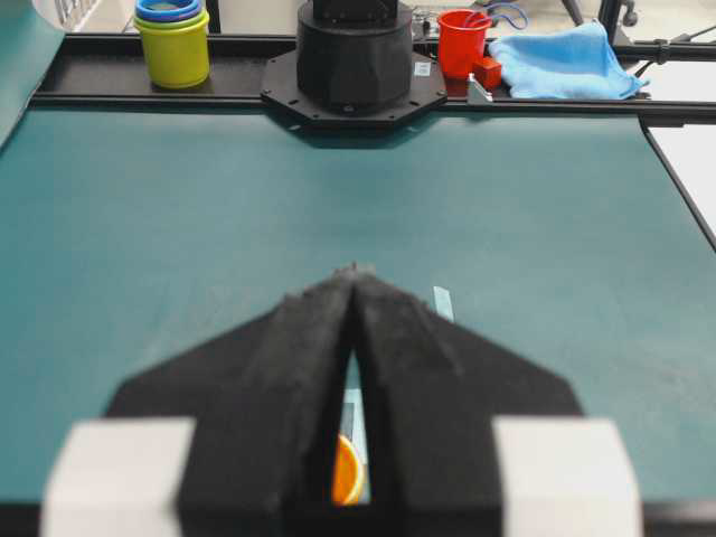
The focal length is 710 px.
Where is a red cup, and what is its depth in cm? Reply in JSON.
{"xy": [461, 41], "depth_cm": 83.4}
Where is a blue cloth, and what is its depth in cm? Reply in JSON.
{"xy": [562, 58], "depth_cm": 88.4}
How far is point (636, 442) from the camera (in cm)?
43.5
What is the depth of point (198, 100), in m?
0.833
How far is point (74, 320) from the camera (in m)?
0.526
